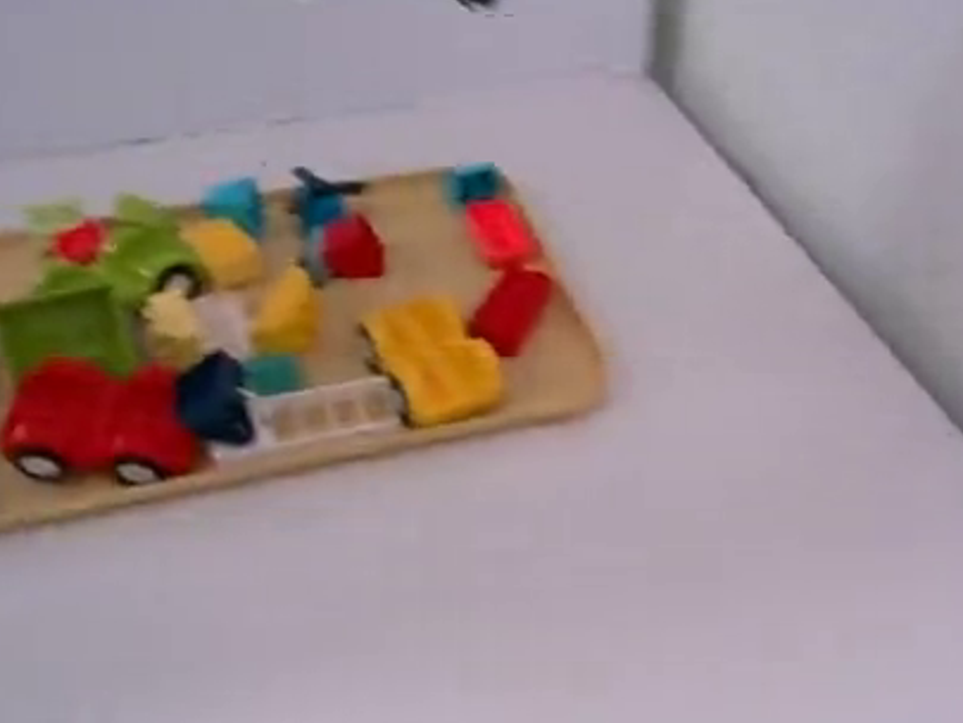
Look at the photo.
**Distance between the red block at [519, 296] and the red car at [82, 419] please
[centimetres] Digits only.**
25.3

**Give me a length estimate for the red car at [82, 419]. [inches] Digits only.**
3.3

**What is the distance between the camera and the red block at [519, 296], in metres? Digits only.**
0.569

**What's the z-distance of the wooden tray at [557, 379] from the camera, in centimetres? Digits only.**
54.5

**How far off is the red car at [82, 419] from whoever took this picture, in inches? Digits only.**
18.3

